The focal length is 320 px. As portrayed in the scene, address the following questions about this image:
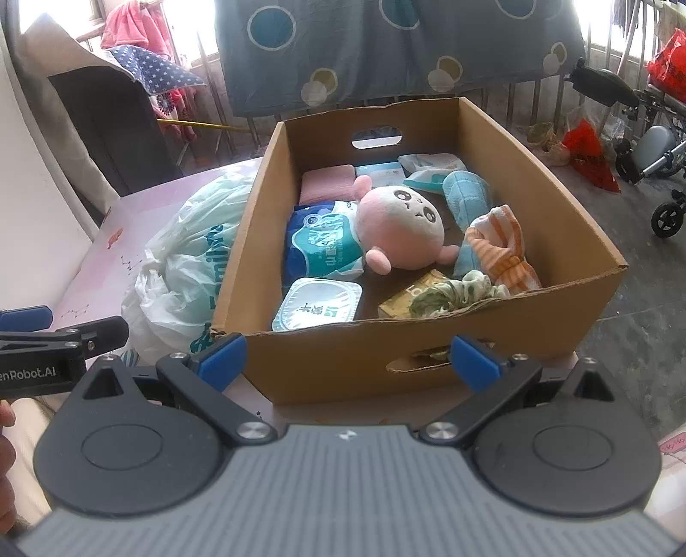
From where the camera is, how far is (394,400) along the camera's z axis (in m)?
0.270

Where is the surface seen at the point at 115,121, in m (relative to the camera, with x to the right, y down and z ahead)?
(-0.658, -0.405, 0.635)

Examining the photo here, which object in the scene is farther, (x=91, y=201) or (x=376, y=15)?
(x=376, y=15)

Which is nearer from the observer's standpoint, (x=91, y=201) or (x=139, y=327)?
(x=139, y=327)

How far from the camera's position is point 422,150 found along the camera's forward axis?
46.1 cm

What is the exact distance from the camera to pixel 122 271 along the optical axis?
48.8cm

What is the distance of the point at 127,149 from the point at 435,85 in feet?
3.948

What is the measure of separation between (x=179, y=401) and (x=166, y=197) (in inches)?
27.83

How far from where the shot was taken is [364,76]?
118.5 centimetres

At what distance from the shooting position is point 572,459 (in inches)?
1.56

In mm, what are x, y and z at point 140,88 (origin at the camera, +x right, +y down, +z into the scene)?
(-655, -551, 710)

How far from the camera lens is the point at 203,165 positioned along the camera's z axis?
155.4 cm

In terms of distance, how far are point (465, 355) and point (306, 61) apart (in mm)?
1392

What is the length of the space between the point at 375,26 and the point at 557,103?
94.6cm

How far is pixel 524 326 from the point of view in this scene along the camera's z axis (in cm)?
18.3

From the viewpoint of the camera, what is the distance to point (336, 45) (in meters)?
1.082

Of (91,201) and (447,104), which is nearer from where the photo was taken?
(447,104)

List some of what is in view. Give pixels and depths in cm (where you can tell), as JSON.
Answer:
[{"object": "cardboard box", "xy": [429, 356]}, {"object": "pink plush", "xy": [401, 223], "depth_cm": 30.3}]
